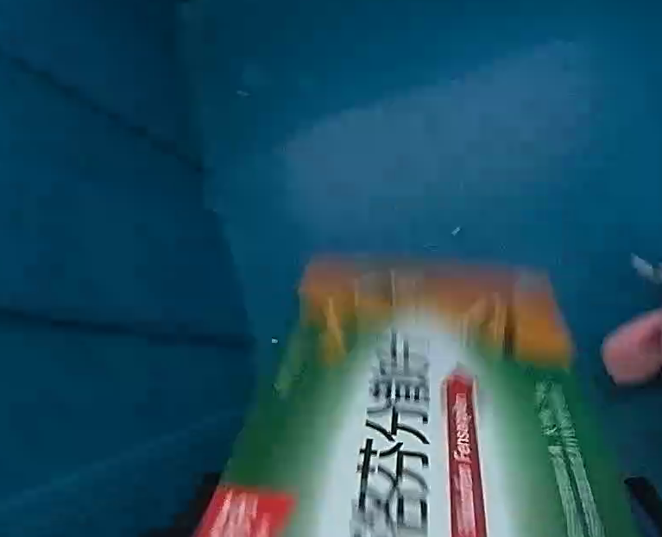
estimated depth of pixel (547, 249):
21.8 cm
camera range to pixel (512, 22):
23.9 cm
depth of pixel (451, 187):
23.5 cm
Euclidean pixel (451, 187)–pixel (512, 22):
9.6 cm
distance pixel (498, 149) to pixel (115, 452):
19.8 cm
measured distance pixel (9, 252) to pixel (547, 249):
20.5 cm
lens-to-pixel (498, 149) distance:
23.1 cm
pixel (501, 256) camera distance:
22.3 cm
